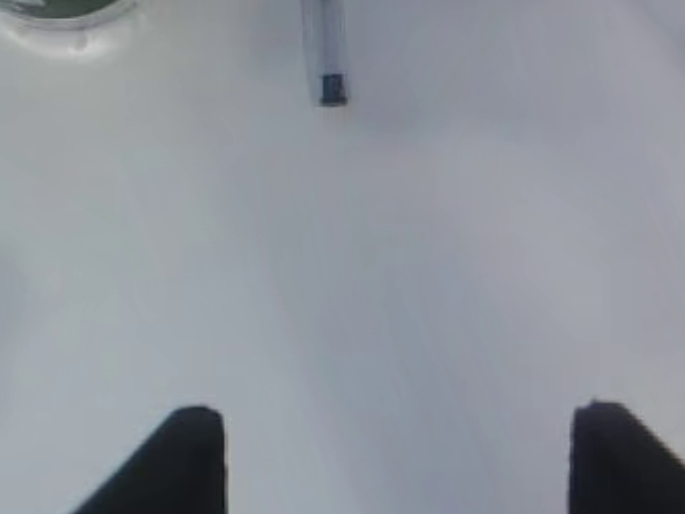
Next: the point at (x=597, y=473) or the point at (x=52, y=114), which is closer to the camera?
point at (x=597, y=473)
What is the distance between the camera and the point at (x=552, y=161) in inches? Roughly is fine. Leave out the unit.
12
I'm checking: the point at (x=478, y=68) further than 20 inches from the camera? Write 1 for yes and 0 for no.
0
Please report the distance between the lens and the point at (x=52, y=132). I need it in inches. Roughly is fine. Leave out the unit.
12
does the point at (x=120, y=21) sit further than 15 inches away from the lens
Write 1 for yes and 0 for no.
0
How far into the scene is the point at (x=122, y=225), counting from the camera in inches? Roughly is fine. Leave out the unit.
12
